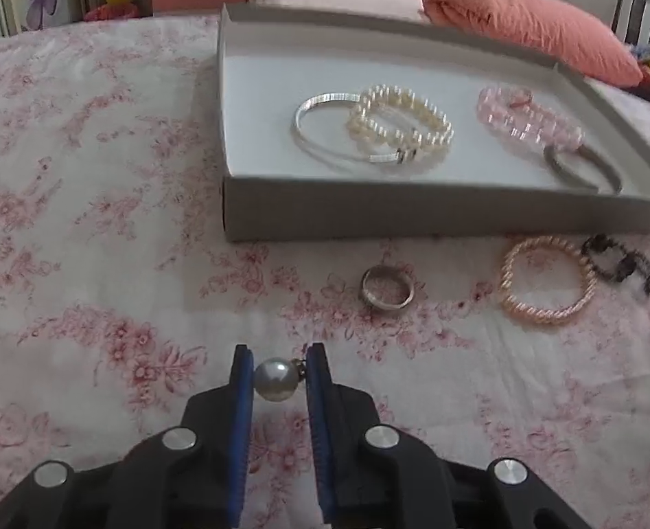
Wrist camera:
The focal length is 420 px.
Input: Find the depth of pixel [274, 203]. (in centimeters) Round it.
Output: It's roughly 16 cm from the lens.
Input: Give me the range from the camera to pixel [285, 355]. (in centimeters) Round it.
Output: Roughly 14 cm.
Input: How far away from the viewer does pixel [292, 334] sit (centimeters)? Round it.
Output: I'd estimate 15 cm.
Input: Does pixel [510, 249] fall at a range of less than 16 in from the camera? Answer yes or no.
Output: Yes.
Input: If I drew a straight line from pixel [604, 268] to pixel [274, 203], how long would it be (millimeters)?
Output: Best guess: 188 mm.
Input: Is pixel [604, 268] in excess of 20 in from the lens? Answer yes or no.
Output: No.
